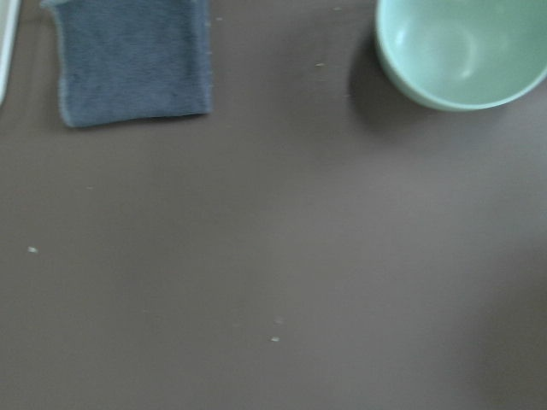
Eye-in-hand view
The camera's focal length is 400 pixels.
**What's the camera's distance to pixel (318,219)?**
330 millimetres, roughly.

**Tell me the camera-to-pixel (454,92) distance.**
327 millimetres from the camera.

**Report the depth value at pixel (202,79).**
The camera is 333 millimetres from pixel (202,79).

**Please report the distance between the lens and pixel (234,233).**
Estimated at 332 millimetres.

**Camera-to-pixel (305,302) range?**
328 millimetres or so.

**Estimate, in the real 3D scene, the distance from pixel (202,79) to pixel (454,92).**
Approximately 210 millimetres.

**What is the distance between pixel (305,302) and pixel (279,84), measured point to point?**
Somewhere around 185 millimetres.

